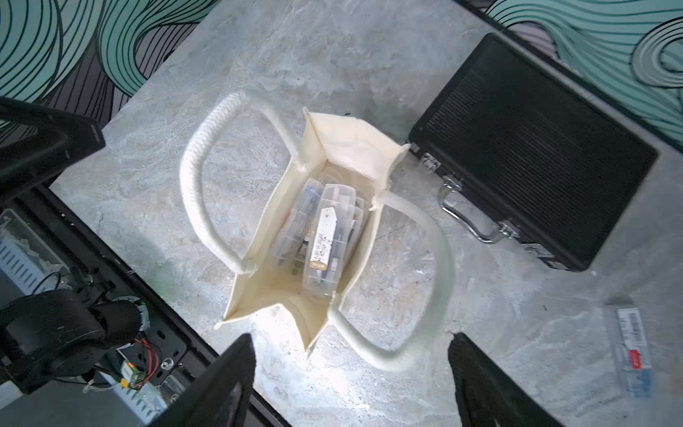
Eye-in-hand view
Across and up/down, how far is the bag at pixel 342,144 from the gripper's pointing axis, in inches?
It's 0.3 in left and 0.9 in up in the gripper's frame.
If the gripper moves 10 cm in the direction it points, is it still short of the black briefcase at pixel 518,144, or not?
Yes
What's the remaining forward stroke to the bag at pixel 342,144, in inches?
Something like 9.8 in.
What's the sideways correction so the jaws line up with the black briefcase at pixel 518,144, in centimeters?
From here, 25.1 cm right.
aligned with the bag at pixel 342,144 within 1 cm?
No
